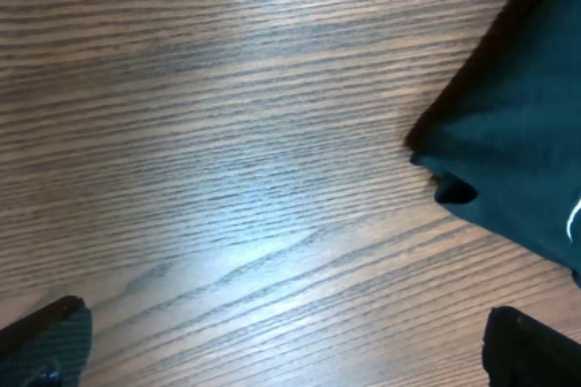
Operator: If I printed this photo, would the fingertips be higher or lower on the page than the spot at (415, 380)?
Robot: higher
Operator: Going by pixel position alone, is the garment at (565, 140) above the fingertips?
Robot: yes
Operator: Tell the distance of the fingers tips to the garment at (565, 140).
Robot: 6.1 inches
